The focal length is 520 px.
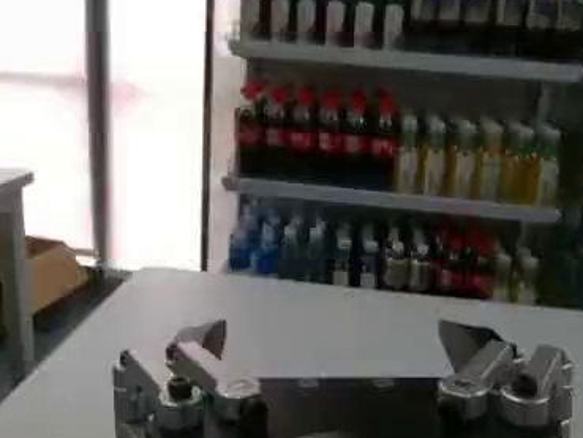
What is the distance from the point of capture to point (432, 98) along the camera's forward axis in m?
1.621

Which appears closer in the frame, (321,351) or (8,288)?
(321,351)

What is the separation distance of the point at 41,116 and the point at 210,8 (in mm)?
1259

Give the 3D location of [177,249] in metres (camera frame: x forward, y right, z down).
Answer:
(2.216, -0.478, 0.125)

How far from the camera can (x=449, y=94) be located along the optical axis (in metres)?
1.615

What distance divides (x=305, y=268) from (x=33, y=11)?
1.515m

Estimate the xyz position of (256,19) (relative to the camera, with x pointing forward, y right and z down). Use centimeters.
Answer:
(132.1, -8.9, -51.0)

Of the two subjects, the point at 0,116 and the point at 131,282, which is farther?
the point at 0,116

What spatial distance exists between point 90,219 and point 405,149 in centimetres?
145.4

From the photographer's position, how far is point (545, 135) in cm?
129.2

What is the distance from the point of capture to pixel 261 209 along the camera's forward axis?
5.361 ft

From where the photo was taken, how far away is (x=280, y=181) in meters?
1.370

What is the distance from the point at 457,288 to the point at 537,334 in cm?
83.4

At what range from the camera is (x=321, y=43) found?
133.4 cm

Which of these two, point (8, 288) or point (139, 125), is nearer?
point (8, 288)

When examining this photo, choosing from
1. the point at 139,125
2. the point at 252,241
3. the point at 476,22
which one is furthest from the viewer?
the point at 139,125

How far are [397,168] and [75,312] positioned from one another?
4.680 ft

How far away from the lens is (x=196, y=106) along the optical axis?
202.3 centimetres

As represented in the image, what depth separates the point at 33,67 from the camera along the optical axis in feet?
6.820

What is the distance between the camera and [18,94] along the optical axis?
2120mm

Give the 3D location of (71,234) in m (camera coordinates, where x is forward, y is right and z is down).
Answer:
(2.268, -0.944, 0.067)

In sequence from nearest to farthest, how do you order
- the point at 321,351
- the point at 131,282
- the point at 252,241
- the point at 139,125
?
the point at 321,351 < the point at 131,282 < the point at 252,241 < the point at 139,125

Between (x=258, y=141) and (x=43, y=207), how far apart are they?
1.318 meters
